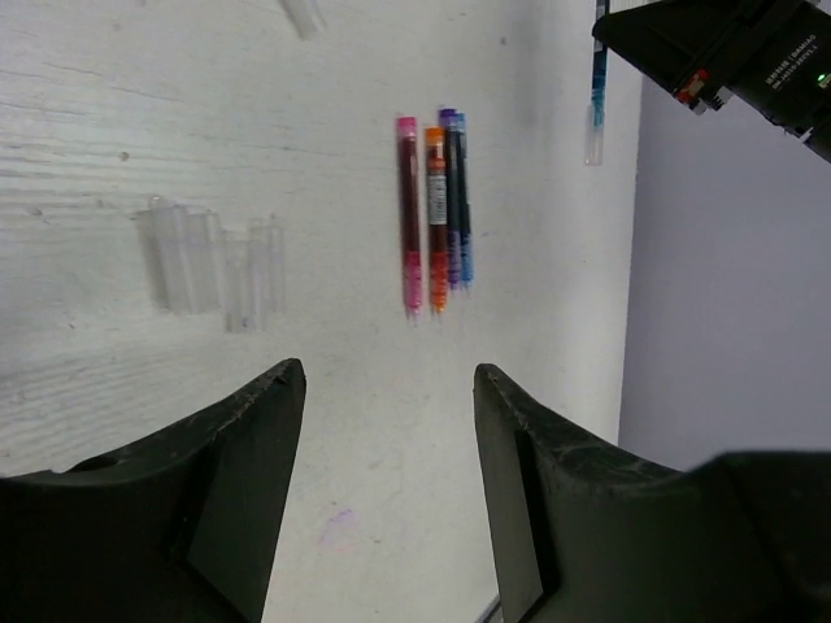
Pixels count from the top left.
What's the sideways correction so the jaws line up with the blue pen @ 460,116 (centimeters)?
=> right 3.8 cm
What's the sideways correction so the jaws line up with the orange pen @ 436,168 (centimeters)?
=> right 2.3 cm
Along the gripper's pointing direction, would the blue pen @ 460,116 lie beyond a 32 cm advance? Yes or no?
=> no
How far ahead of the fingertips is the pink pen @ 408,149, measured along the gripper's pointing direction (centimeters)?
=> 17.7 cm
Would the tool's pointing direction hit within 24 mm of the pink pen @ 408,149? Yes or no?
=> no
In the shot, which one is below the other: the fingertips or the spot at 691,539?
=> the spot at 691,539
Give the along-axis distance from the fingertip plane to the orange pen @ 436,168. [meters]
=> 0.187 m
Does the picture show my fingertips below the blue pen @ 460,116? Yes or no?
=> yes
